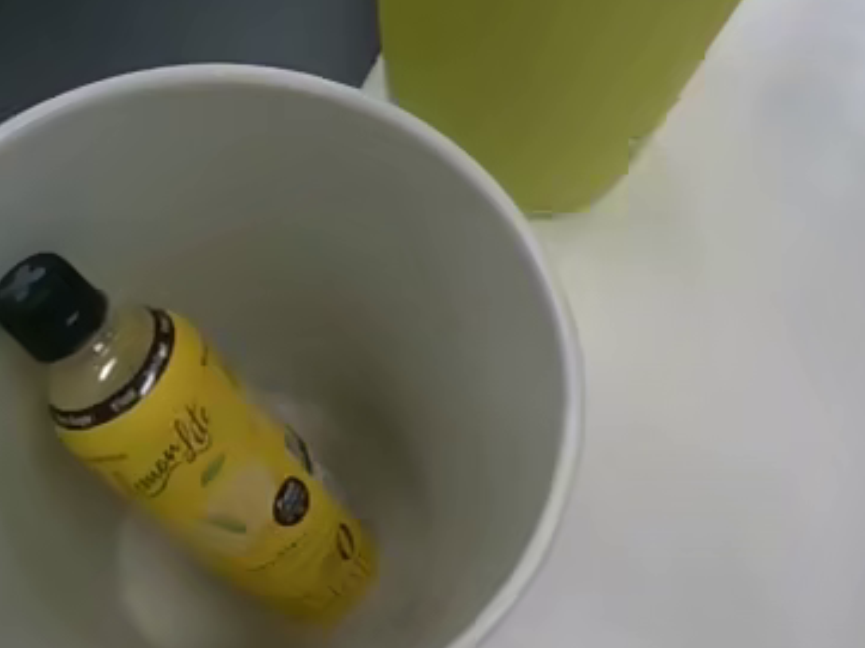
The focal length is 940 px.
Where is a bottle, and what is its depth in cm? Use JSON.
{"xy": [192, 465], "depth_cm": 32.7}
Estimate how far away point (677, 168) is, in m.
0.572
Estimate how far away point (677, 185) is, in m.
0.568
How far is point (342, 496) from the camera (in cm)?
46.5
